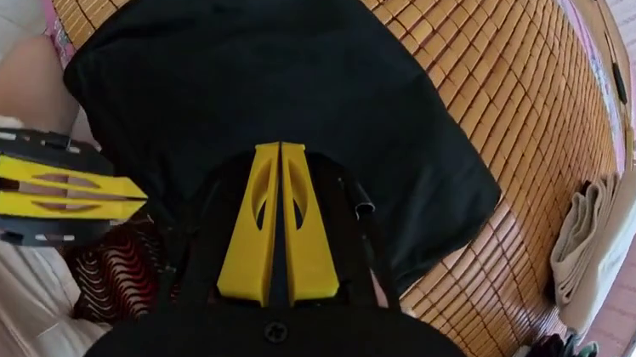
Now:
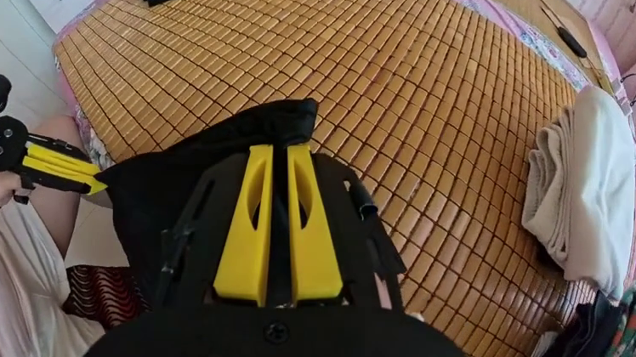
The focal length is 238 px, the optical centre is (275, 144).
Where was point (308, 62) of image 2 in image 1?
[428, 14]
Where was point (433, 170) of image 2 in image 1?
[520, 194]
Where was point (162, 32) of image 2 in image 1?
out of view
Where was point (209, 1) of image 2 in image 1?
out of view
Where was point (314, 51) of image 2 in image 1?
[434, 0]
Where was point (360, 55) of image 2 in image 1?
[482, 27]
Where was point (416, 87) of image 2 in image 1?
[524, 91]
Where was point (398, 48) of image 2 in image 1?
[514, 34]
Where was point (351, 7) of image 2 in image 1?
out of view
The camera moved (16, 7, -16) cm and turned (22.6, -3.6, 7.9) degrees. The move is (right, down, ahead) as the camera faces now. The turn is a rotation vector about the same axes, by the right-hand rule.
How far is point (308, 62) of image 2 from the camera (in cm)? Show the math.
Same point in image 1: (428, 14)
Lens distortion: too large to triangulate
Depth ≈ 49.1 cm
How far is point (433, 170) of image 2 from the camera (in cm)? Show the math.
Same point in image 1: (520, 194)
Lens distortion: too large to triangulate
Depth ≈ 35.2 cm
